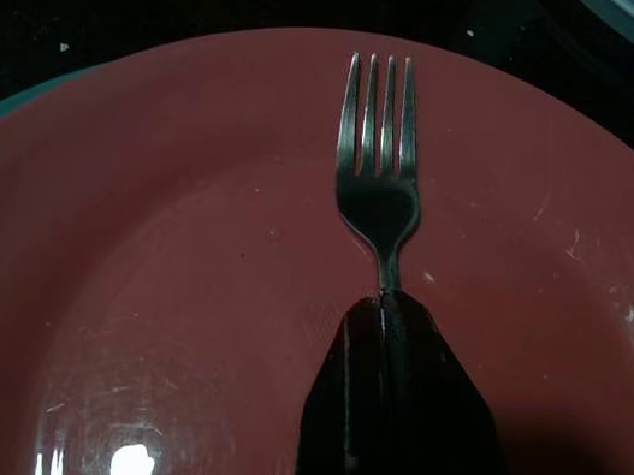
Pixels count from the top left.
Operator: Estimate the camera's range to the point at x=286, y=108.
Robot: 13.8cm.
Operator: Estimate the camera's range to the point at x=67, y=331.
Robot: 11.4cm.
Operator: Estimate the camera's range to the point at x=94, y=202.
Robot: 12.1cm.
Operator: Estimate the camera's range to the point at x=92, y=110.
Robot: 12.3cm.
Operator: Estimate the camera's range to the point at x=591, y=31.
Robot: 21.3cm.
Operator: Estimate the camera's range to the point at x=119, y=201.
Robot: 12.3cm.
